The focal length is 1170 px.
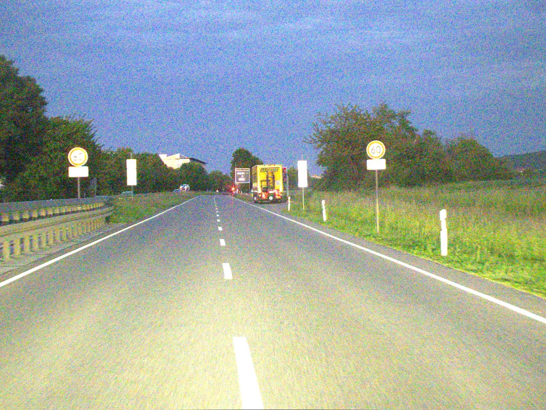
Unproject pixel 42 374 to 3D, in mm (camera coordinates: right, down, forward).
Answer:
(-1876, 1375, 9525)

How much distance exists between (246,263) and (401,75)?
53.5ft

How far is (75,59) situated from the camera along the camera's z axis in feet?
123

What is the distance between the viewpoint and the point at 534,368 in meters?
9.99

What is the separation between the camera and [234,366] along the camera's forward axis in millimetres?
9994

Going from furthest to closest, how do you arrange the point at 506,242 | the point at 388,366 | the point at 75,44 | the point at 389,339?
the point at 75,44
the point at 506,242
the point at 389,339
the point at 388,366

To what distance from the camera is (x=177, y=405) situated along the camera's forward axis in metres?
8.24

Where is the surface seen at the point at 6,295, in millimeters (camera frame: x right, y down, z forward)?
(-3720, 1260, 16347)

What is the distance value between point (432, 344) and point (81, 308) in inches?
203

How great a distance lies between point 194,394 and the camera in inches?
338

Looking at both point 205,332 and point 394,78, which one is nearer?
point 205,332

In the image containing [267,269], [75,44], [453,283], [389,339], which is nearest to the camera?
[389,339]

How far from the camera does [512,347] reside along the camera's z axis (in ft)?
37.3

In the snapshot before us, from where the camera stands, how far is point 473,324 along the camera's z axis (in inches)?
521

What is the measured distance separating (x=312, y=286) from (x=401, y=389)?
925cm

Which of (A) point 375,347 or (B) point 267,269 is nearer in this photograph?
(A) point 375,347

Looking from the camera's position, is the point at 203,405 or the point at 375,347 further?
the point at 375,347

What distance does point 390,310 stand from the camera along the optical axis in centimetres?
1464

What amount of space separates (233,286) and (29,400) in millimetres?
9648

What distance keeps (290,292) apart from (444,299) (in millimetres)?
2320

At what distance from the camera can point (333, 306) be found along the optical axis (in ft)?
49.4

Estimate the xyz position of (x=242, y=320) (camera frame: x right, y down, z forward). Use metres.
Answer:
(-0.35, 1.33, 13.53)

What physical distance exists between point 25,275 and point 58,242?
11131 millimetres
